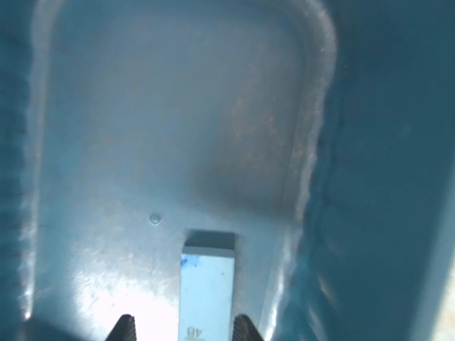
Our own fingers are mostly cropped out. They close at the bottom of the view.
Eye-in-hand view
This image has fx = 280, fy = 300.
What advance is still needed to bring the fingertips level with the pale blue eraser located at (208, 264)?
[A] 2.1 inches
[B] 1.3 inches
B

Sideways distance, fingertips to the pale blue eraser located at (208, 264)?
Right by 0.4 inches.

